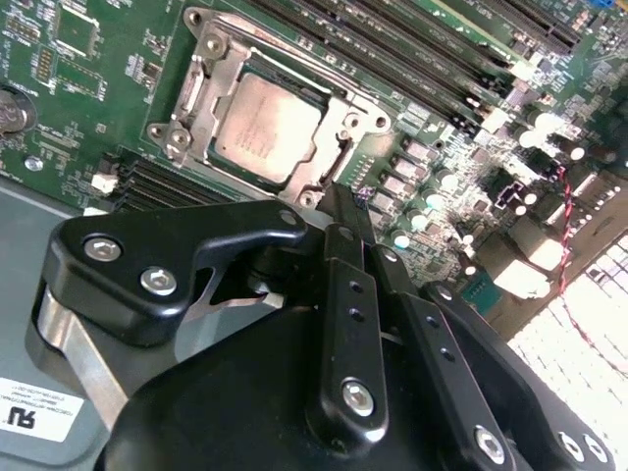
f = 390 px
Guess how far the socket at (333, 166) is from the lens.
19.5 centimeters
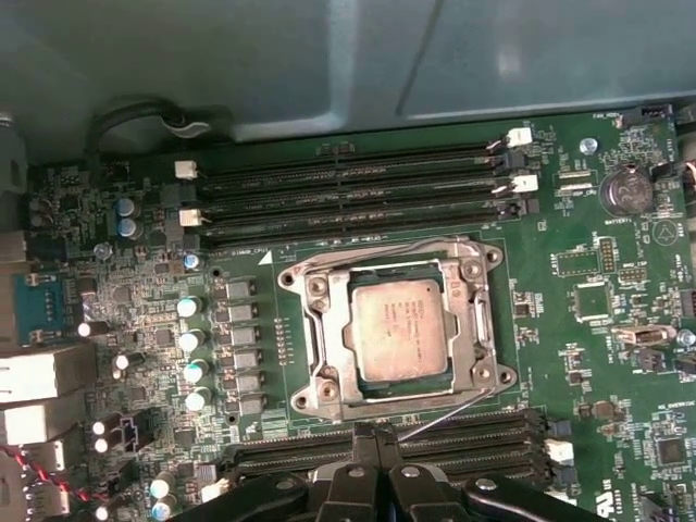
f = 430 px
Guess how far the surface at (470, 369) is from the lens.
19.2 centimeters
